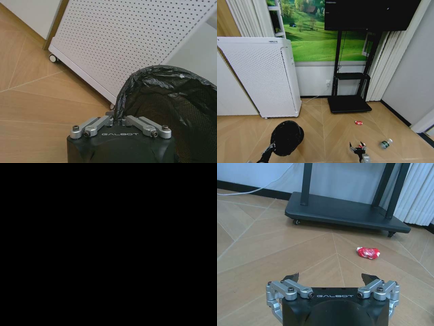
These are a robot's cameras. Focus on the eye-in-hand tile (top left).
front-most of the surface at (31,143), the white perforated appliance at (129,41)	surface at (31,143)
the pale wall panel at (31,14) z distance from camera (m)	0.774
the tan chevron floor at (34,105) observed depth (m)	0.516
